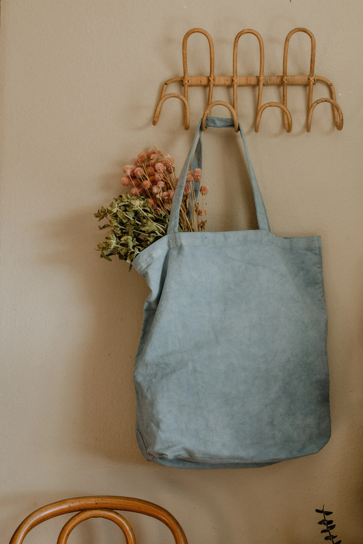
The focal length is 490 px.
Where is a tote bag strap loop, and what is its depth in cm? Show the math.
Location: (198, 165)
Opposite edges: (207, 118), (260, 229)
Size in pixels = √((260 − 207)² + (229 − 118)²) = 123 px
Actual size ≈ 24.7 cm
Depth = focal length × actual size ÷ size in pixels = 490 × 24.7 ÷ 123 = 98.4 cm
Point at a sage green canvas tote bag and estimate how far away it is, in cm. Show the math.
Location: (231, 343)
Opposite edges: (228, 119), (233, 465)
Size in pixels = √((233 − 228)² + (465 − 119)²) = 346 px
Actual size ≈ 66.3 cm
Depth = focal length × actual size ÷ size in pixels = 490 × 66.3 ÷ 346 = 93.9 cm
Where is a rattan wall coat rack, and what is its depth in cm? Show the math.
Location: (250, 81)
Opposite edges: (165, 81), (333, 88)
Size in pixels = √((333 − 165)² + (88 − 81)²) = 168 px
Actual size ≈ 35.7 cm
Depth = focal length × actual size ÷ size in pixels = 490 × 35.7 ÷ 168 = 104.1 cm
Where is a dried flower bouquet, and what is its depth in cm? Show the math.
Location: (149, 206)
Opposite edges: (100, 252), (198, 168)
Size in pixels = √((198 − 100)² + (252 − 168)²) = 129 px
Actual size ≈ 25.7 cm
Depth = focal length × actual size ÷ size in pixels = 490 × 25.7 ÷ 129 = 97.6 cm
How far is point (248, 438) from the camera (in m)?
0.931
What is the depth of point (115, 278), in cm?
108.7
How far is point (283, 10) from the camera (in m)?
1.062
